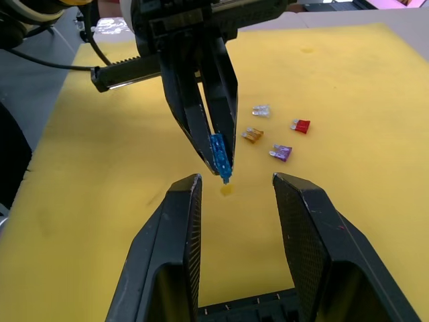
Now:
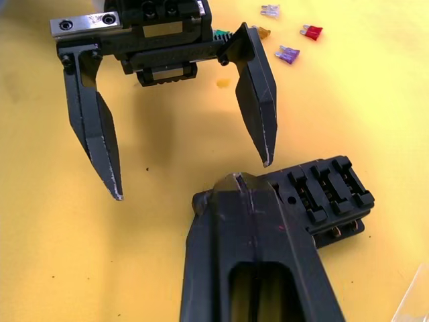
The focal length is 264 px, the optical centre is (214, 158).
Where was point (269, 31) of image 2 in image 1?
[262, 132]
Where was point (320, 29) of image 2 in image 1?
[308, 122]
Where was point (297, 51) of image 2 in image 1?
[290, 149]
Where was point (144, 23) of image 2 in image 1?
moved
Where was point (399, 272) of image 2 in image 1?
out of view
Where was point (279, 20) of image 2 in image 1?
[271, 118]
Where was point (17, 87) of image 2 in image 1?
[48, 220]
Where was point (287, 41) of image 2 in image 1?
[279, 139]
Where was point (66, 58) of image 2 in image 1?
moved
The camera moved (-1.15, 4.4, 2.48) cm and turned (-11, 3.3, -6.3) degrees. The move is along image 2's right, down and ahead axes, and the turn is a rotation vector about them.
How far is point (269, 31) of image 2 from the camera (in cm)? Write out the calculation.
In image 1: (262, 132)
Lens distortion: small
With the camera's turn undone = (262, 132) rotated by (11, -3.3, 6.3) degrees = (253, 85)
Parallax in y = 85 - 31 = 54 px
Pixels from centre = 85 - 158 = -73 px
Depth = (focal length · move down - pixels from centre · move ahead) / parallax = (264 · 4.4 - (-73) · 2.48) / 54 = (1161.6 - (-181.04)) / 54 = 1342.64 / 54 = 24.9 cm
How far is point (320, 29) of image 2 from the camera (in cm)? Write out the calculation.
In image 1: (308, 122)
Lens distortion: small
With the camera's turn undone = (308, 122) rotated by (11, -3.3, 6.3) degrees = (301, 80)
Parallax in y = 80 - 29 = 51 px
Pixels from centre = 80 - 158 = -78 px
Depth = (focal length · move down - pixels from centre · move ahead) / parallax = (264 · 4.4 - (-78) · 2.48) / 51 = (1161.6 - (-193.44)) / 51 = 1355.04 / 51 = 26.6 cm
